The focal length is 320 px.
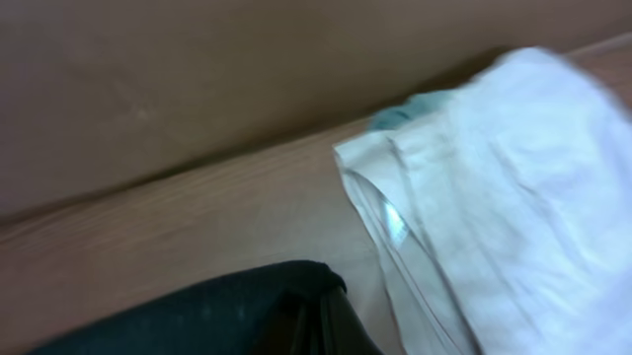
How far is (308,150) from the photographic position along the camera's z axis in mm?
421

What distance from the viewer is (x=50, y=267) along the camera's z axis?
1.378 ft

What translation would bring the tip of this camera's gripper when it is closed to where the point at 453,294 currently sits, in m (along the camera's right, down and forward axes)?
(0.116, 0.062, 0.167)

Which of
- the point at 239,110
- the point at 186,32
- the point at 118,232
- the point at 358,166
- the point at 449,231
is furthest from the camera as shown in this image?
the point at 118,232

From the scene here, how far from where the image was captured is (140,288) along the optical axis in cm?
39.1

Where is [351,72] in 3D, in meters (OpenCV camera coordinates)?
(0.040, -0.110, 0.339)

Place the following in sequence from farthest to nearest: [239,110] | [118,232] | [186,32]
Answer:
[118,232], [239,110], [186,32]

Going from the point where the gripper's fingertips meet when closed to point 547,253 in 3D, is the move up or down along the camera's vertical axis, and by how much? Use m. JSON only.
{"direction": "down", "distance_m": 0.026}

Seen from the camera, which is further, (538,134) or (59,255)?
(59,255)

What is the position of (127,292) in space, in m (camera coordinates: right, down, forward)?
(-0.229, 0.144, 0.392)

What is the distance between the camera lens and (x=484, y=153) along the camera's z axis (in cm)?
29.3

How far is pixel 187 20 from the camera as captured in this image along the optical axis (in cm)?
22.3

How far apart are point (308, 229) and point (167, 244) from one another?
183 millimetres

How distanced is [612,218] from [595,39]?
281 mm

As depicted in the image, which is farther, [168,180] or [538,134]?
[168,180]

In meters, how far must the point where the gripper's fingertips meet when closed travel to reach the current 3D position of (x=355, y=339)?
0.038

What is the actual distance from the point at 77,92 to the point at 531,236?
38.2cm

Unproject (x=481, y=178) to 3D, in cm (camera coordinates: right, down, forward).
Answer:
(15.2, 0.2, 28.7)

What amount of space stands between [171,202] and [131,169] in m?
0.065

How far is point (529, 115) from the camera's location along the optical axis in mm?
295

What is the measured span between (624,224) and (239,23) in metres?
0.338

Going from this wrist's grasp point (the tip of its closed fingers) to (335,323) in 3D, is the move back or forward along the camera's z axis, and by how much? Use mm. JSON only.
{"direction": "back", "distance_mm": 31}

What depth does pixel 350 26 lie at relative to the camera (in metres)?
0.276

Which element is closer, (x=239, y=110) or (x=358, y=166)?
(x=358, y=166)

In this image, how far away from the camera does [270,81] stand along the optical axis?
0.315 m

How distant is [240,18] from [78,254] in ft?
1.266

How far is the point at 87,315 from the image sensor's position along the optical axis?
1.279 ft
